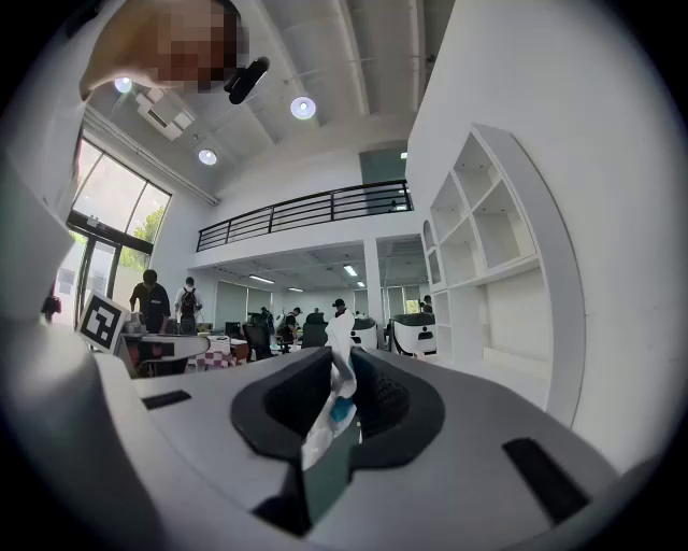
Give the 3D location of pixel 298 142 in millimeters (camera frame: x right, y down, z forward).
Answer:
(-1309, -3614, 3868)

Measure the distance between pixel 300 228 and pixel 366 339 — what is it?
2388mm

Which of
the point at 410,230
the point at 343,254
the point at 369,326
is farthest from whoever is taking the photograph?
the point at 343,254

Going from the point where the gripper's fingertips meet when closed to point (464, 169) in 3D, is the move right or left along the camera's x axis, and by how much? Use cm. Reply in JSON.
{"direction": "right", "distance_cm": 68.6}

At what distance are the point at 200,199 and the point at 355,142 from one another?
17.368 feet

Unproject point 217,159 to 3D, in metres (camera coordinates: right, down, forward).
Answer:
(-4.201, -3.627, 3.964)

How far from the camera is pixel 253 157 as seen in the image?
13.951 ft

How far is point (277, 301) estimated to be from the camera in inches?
237.59

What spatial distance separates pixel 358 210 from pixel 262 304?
17.074 feet

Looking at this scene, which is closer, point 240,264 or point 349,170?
point 349,170

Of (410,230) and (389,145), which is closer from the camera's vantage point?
(410,230)

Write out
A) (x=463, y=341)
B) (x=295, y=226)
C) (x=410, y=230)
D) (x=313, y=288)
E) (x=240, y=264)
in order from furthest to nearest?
(x=313, y=288)
(x=240, y=264)
(x=295, y=226)
(x=410, y=230)
(x=463, y=341)

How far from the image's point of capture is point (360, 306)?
5490 mm

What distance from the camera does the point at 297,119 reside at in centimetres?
344.4

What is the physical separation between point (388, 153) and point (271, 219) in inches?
135.98

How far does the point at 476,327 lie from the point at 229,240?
5.112 metres

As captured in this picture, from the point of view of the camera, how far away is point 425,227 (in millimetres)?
1266

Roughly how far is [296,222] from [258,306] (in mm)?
4286

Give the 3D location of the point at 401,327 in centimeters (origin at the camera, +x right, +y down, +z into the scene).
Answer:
(63.3, 64.9, 167.6)

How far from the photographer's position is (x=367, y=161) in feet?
12.948

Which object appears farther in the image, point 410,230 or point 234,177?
point 234,177

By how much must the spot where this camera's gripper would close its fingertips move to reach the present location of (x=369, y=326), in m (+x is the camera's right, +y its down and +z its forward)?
(0.284, 0.582, 1.608)

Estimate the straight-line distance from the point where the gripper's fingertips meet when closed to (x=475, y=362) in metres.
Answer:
1.220

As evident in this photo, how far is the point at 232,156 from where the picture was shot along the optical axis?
4032 millimetres

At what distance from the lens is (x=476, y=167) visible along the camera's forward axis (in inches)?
26.65

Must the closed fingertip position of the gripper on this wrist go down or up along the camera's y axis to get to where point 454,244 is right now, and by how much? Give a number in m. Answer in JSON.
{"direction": "up", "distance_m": 0.225}

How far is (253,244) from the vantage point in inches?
130.46
